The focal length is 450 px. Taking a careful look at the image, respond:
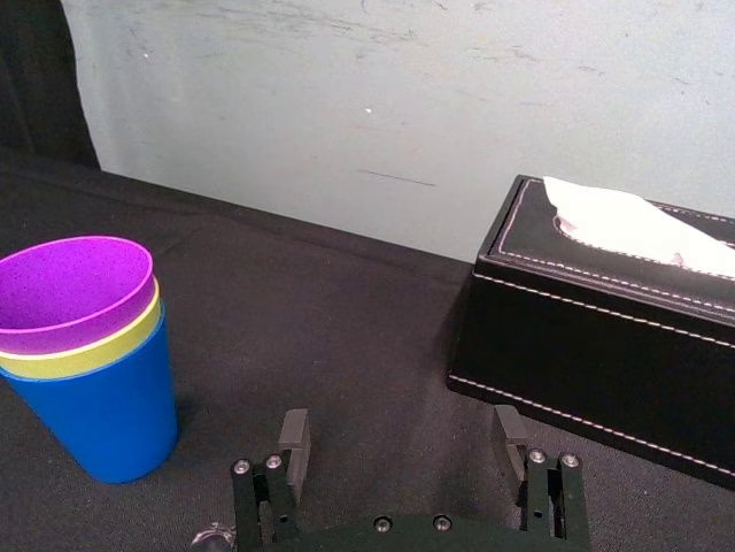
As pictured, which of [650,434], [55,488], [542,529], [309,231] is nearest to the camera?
[542,529]

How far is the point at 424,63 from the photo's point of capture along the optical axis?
564 millimetres

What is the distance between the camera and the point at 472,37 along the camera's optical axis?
0.528 metres

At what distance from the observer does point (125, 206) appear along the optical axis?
444 millimetres

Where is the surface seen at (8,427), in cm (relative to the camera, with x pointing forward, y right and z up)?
(23.6, -19.1, -7.6)

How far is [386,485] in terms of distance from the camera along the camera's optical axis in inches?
8.74

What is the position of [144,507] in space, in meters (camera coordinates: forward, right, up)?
(0.205, -0.104, -0.103)

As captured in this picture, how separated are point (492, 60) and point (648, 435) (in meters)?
0.454

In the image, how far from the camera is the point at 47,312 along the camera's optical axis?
0.638 feet

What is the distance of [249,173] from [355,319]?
20.79 inches

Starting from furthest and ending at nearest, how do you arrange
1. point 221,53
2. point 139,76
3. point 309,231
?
point 139,76 > point 221,53 > point 309,231

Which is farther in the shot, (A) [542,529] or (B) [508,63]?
(B) [508,63]

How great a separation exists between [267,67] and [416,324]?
509 millimetres

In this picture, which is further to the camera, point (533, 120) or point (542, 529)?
point (533, 120)

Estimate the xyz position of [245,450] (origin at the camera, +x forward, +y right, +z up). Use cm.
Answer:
(23.3, -6.6, -8.6)

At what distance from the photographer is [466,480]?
0.745 feet

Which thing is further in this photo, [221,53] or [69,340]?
[221,53]

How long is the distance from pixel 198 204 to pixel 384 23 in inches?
12.82

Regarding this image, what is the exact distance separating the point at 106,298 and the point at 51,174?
0.391 m

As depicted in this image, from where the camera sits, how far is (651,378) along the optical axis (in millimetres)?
217

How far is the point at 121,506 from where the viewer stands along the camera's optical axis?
205mm

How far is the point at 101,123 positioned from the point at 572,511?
0.989 m

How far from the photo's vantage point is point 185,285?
13.61 inches
